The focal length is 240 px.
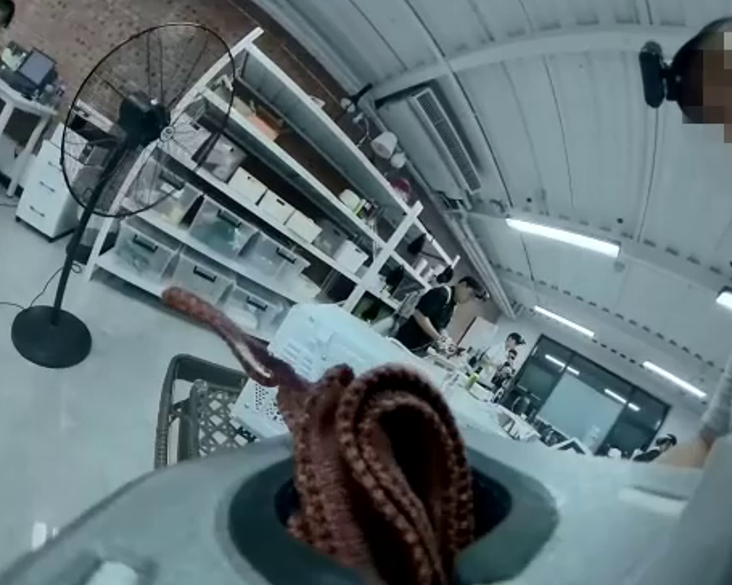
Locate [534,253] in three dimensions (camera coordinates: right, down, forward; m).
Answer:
(2.613, -0.645, 3.246)

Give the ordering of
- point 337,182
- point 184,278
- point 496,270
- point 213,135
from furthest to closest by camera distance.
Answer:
point 496,270, point 337,182, point 184,278, point 213,135

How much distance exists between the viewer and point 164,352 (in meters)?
1.26

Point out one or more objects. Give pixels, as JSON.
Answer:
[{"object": "cloth", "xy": [377, 462]}]

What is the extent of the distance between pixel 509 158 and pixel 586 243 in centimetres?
115.0

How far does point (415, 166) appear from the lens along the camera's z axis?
2.81 metres

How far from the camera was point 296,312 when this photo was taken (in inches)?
14.41

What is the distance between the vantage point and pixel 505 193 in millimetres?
2544

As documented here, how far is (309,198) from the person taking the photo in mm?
2345

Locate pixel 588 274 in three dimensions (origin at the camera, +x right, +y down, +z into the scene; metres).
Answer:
(3.151, -0.304, 2.661)

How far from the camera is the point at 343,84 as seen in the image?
2084mm

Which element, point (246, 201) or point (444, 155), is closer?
point (246, 201)

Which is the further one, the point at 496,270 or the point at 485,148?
the point at 496,270

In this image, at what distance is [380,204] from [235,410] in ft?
8.50

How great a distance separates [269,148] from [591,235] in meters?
2.73

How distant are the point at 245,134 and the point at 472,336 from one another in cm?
526.6

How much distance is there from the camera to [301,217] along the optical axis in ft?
5.92

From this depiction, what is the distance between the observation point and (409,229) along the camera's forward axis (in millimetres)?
2561
